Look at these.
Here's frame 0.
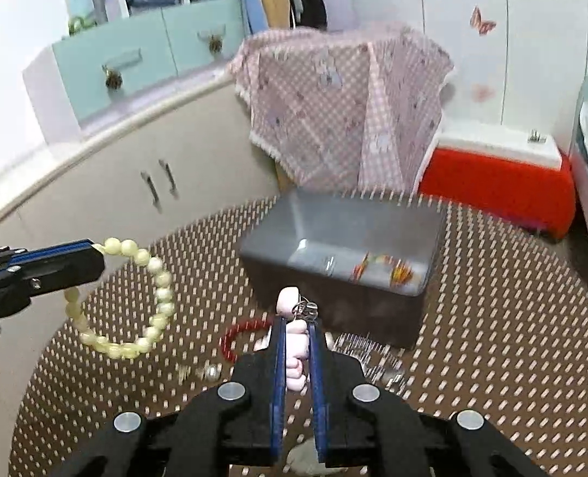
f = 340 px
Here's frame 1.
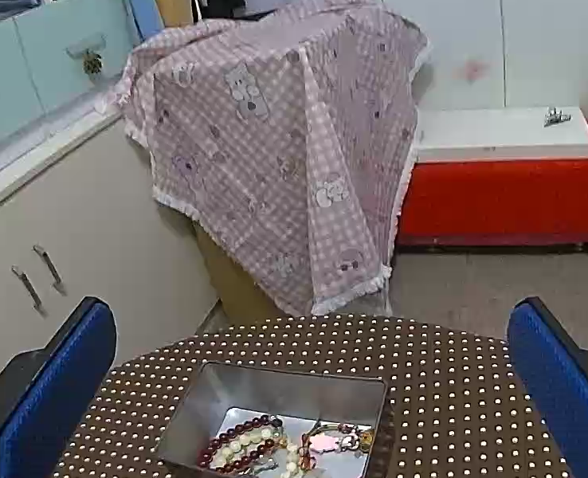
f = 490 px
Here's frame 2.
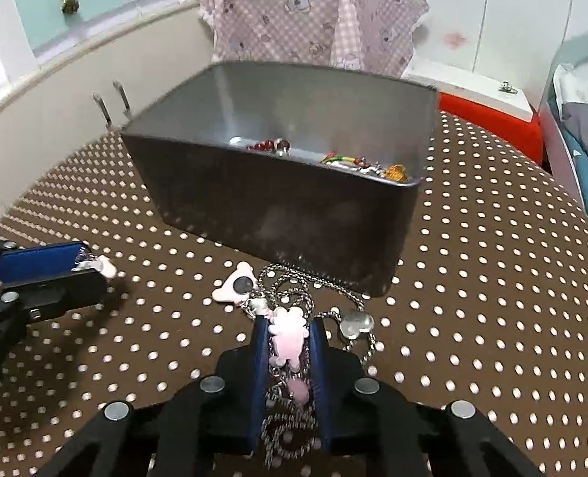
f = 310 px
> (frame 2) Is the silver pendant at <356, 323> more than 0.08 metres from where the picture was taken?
Yes.
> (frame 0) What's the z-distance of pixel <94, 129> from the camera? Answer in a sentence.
Measured from the camera, pixel <94, 129> is 0.767 metres away.
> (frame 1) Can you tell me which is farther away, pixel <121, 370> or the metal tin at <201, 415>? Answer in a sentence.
Between pixel <121, 370> and the metal tin at <201, 415>, the more distant from the lens is pixel <121, 370>.
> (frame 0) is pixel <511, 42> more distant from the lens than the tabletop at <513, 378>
Yes.
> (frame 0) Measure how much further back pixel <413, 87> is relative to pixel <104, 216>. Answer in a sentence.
Pixel <413, 87> is farther from the camera than pixel <104, 216> by 0.348 metres.
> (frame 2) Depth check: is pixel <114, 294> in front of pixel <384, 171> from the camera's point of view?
Yes.
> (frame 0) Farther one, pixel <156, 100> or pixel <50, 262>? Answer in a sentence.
Of pixel <156, 100> and pixel <50, 262>, the one with the larger depth is pixel <156, 100>.
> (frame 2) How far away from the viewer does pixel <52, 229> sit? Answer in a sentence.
The camera sees pixel <52, 229> at a depth of 0.192 metres.
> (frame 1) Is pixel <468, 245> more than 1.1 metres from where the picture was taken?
Yes.
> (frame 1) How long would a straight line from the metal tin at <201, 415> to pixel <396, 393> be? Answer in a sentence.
In the real scene, the metal tin at <201, 415> and pixel <396, 393> are separated by 0.156 metres, point to point.
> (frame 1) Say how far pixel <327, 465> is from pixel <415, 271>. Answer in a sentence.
A straight line from pixel <327, 465> to pixel <415, 271> would be 1.261 metres long.
